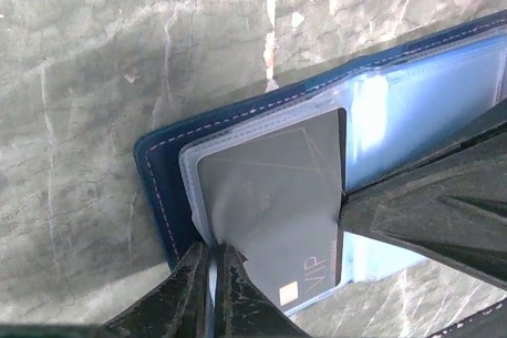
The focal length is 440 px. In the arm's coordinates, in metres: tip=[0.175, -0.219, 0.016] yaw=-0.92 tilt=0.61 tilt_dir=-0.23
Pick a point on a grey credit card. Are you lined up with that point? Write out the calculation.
Grey credit card: at (270, 187)
Spot straight below the gripper: (221, 239)
Gap right in the picture: about 0.013 m
Gap up in the picture: about 0.023 m
Picture right, in the arm's axes = (cos(yaw), sin(yaw)) = (cos(-0.92), sin(-0.92)) = (0.606, -0.796)
Picture up, in the arm's axes = (-sin(yaw), cos(yaw)) = (0.796, 0.606)
Move = gap right * picture right + gap up * picture up = 0.013 * (0.606, -0.796) + 0.023 * (0.796, 0.606) = (0.026, 0.004) m
New position = tip + move = (0.175, -0.219) + (0.026, 0.004) = (0.201, -0.215) m
Length of the move = sqrt(0.026^2 + 0.004^2) = 0.026 m
Lined up (within 0.02 m)? 0.026 >= 0.02, so no
